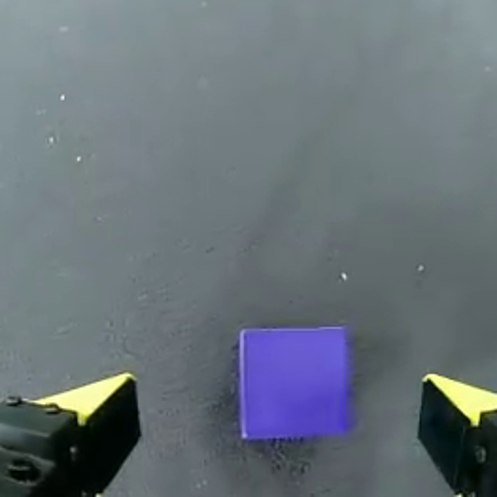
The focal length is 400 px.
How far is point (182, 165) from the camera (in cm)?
14.5
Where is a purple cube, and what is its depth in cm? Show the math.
Position in the image: (295, 380)
Edges: (239, 383), (350, 383)
Span in the image = 350 - 239 = 111 px
Physical span ~ 2.9 cm
Depth = focal length * physical span / span in the image = 400 * 2.9 / 111 = 10.5 cm
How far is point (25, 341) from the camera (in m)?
0.12
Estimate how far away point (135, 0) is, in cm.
17.0
